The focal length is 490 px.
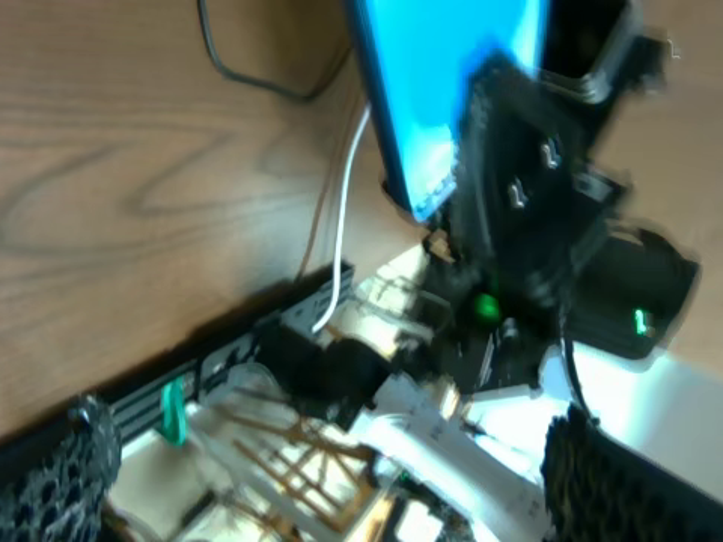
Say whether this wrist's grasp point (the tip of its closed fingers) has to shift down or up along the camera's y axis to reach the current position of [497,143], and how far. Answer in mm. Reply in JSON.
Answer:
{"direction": "up", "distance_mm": 80}

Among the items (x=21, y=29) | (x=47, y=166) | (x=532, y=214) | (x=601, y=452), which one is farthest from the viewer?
(x=47, y=166)

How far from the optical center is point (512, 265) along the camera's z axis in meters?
0.209

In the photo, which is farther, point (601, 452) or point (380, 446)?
point (380, 446)

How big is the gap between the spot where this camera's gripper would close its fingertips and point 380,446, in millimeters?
389

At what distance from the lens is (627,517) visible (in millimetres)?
75

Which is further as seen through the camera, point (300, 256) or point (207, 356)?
point (300, 256)

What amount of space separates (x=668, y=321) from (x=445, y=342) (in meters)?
0.126

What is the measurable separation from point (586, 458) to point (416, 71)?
0.102m

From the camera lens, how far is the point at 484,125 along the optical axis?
0.552ft

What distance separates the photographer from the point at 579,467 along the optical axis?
0.089m

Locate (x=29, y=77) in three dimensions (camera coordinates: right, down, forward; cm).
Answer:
(-17.9, -10.5, 25.2)

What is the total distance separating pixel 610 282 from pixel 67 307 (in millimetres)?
347

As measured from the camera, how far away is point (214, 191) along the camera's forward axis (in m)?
0.419

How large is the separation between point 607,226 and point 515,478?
0.299 m

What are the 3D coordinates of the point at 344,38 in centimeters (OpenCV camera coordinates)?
(-1.8, -23.5, 49.2)

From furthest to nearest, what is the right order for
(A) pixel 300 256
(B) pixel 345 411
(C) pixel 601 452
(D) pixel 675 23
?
(D) pixel 675 23, (A) pixel 300 256, (B) pixel 345 411, (C) pixel 601 452

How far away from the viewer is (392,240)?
0.856m

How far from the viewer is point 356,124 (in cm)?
58.5

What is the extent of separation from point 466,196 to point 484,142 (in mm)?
24

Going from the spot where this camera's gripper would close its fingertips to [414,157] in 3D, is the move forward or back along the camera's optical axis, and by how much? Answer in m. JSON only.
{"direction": "forward", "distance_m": 0.065}

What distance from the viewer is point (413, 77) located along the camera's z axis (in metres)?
0.135

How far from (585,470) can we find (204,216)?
0.385 meters

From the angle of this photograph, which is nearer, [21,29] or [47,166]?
[21,29]

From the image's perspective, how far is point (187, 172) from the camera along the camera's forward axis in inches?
15.04

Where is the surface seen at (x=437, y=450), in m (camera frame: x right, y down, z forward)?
(0.068, 0.162, 0.445)

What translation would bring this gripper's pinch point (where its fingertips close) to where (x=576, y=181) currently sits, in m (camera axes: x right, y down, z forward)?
(0.099, -0.073, 0.122)
